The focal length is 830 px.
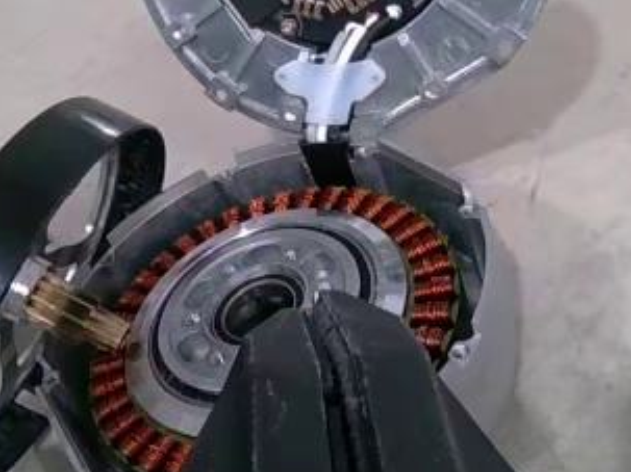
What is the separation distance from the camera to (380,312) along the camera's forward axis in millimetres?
88

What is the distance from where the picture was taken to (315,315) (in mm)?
90

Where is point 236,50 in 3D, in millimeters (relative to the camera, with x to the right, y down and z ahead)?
(-17, -40, 176)

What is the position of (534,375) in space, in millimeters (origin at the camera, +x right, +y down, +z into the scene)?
(41, 26, 158)

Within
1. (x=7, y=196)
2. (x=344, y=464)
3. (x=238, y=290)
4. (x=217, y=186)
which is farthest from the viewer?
(x=217, y=186)

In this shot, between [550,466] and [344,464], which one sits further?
[550,466]

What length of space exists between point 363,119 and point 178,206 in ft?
0.151

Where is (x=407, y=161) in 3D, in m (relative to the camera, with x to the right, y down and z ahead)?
(0.018, -0.015, 0.171)

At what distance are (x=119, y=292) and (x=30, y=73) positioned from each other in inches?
8.23

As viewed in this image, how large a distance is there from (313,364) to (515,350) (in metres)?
0.091

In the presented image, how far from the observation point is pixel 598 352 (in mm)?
156

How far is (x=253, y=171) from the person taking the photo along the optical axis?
0.612ft

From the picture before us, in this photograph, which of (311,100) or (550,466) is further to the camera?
(311,100)

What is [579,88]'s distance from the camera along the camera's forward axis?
21.0cm

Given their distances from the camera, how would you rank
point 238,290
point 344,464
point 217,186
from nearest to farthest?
point 344,464 < point 238,290 < point 217,186

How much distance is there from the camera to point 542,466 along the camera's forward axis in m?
0.144

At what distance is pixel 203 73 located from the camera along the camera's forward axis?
0.179 metres

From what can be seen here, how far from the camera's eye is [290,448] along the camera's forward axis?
6.7 centimetres

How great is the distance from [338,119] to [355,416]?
0.359 feet

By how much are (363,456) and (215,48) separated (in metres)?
0.126

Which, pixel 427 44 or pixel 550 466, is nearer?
pixel 550 466

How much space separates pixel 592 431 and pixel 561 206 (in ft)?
0.186

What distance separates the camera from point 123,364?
0.159 metres
